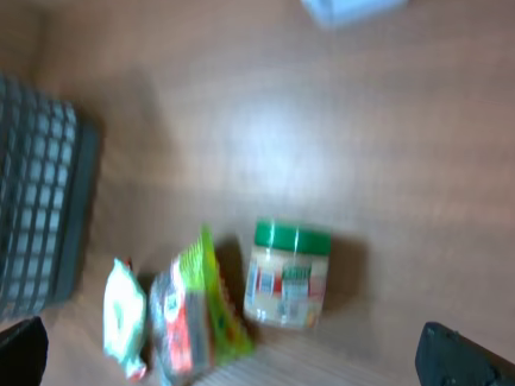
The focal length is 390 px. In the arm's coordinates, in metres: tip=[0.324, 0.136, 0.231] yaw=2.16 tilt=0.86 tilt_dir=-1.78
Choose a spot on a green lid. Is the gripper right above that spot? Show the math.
Green lid: at (278, 235)
Spot straight below the gripper: (444, 285)
Offset right in the image ≈ -0.105 m
Offset up in the image ≈ 0.037 m
Image right, in the arm's axes = (cos(yaw), sin(yaw)) = (cos(2.16), sin(2.16)) = (-0.556, 0.831)
Image up, in the arm's axes = (-sin(yaw), cos(yaw)) = (-0.831, -0.556)
Move = offset right * image right + offset up * image up = -0.105 * (-0.556, 0.831) + 0.037 * (-0.831, -0.556) = (0.028, -0.108) m
New position = tip + move = (0.324, 0.136) + (0.028, -0.108) = (0.352, 0.028) m
Distance to move = sqrt(0.028^2 + (-0.108)^2) = 0.112 m
Lined up (within 0.02 m)? 0.112 >= 0.02, so no
